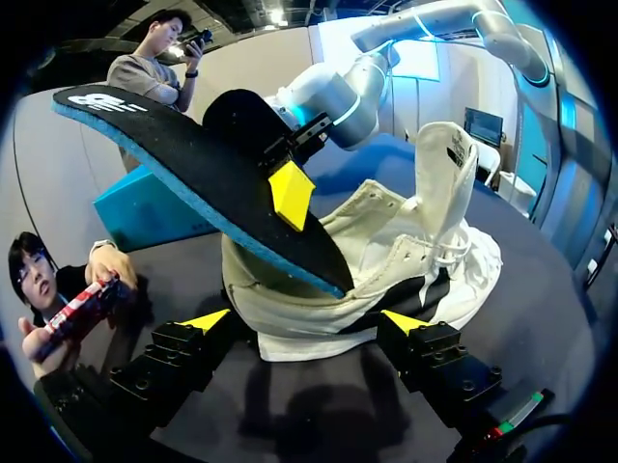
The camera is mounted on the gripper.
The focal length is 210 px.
When you look at this picture and think about how far things are from the camera, which would you say is nearer, the spot at pixel (x=335, y=80) or the spot at pixel (x=342, y=333)?
Answer:
The spot at pixel (x=342, y=333)
Is the spot at pixel (x=207, y=391) nearer to the camera than the spot at pixel (x=280, y=96), or the other way round?
Answer:
The spot at pixel (x=207, y=391)
From the camera's point of view, is the spot at pixel (x=422, y=162) more than 300 mm away?
Answer:
No
What's the distance to the spot at pixel (x=238, y=94) from the camera position? Measure in mm.
Answer:
148 mm
What distance is there between the spot at pixel (x=280, y=96) and the spot at pixel (x=207, y=391)? Measure in mm.
Answer:
393 mm
What's the camera depth reading for the spot at pixel (x=296, y=197)? Measure in mm.
Answer:
119 mm
How far does the spot at pixel (x=422, y=162) sit from the spot at pixel (x=335, y=80)? Measure in mm.
Answer:
201 mm
